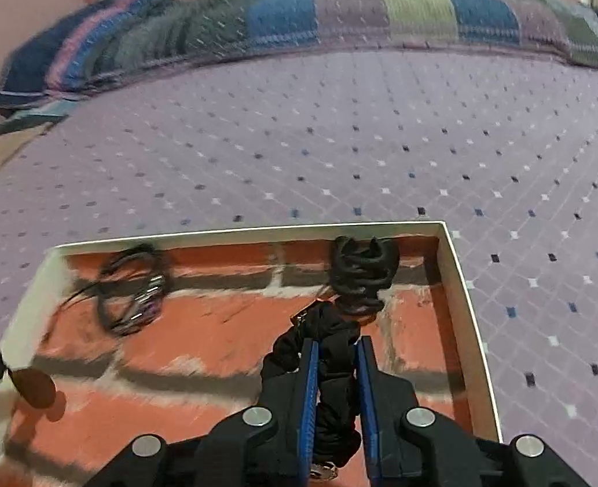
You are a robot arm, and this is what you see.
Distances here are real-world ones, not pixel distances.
Measure the straight-line distance from the spot at (410, 265) to the spot at (506, 420).
Answer: ~0.127 meters
closer one? the spot at (197, 134) / the spot at (46, 154)
Answer: The spot at (197, 134)
What's the distance between the spot at (46, 154) and the spot at (568, 105)?
Answer: ~0.968 meters
